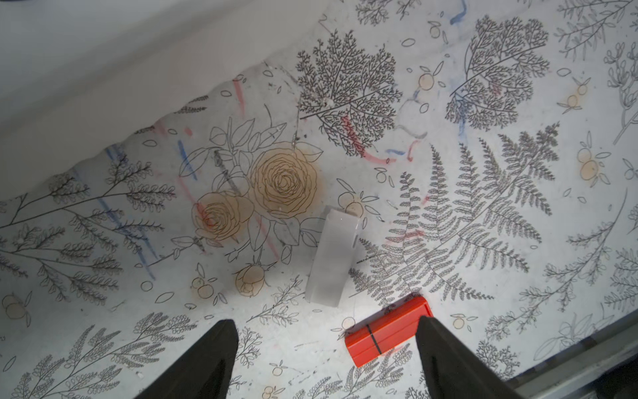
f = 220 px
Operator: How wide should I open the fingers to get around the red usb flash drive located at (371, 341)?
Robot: 1.8 centimetres
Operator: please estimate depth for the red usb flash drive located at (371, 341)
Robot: 13.2 centimetres
